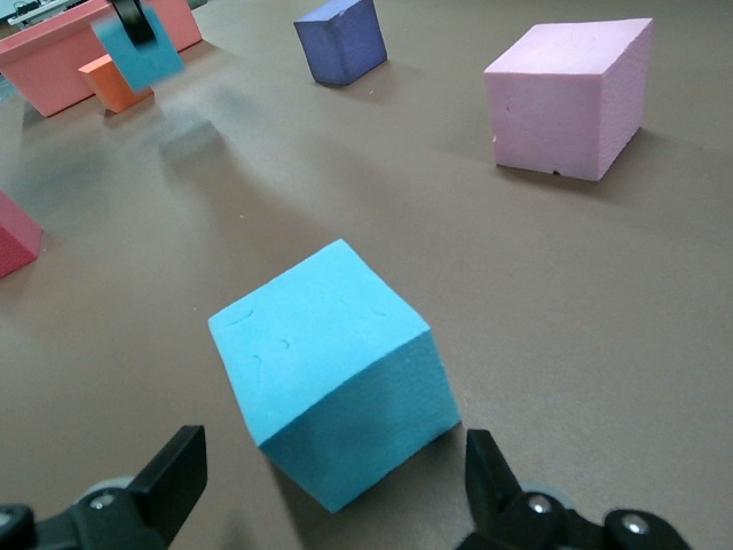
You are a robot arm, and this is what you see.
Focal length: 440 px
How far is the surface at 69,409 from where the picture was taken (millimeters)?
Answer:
Maybe 247mm.
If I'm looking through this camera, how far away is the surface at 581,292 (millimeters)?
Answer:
I'd say 200mm.
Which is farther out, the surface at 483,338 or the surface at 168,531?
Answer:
The farther one is the surface at 483,338.
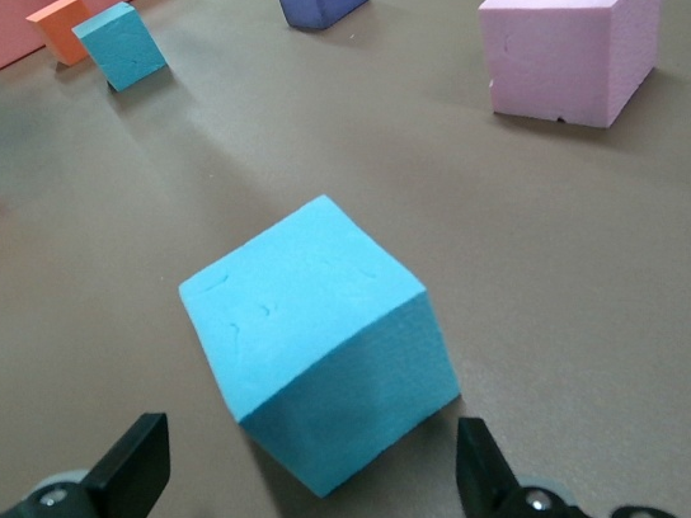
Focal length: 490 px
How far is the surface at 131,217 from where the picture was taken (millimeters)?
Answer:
Maybe 333mm.
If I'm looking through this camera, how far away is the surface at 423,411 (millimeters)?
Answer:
I'd say 171mm.
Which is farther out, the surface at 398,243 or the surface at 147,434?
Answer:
The farther one is the surface at 398,243.
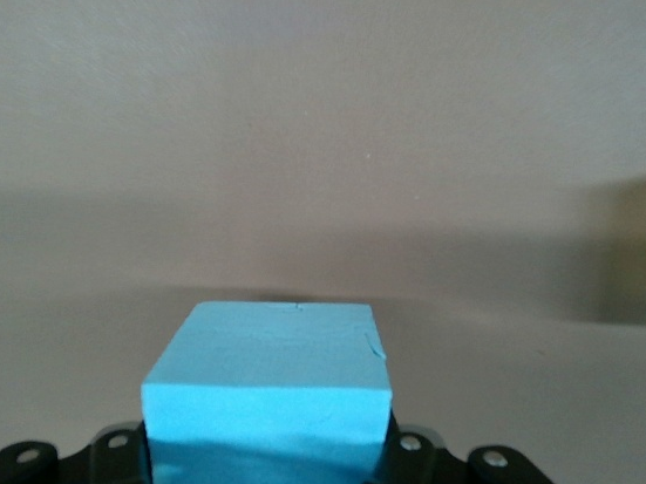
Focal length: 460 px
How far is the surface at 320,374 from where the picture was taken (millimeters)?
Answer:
Maybe 118mm.
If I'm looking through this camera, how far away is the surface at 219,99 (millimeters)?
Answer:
I'd say 193mm.
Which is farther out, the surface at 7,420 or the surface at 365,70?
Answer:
The farther one is the surface at 7,420.
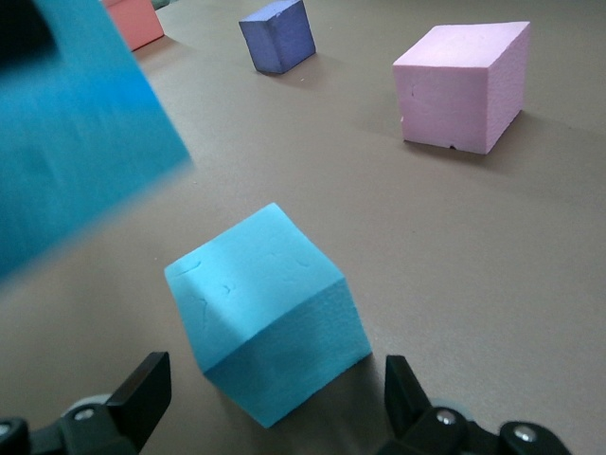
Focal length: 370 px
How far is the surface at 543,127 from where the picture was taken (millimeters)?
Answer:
Maybe 251mm.
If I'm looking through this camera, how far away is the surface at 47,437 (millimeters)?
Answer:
I'd say 102mm.
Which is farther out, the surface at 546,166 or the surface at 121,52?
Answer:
The farther one is the surface at 546,166.
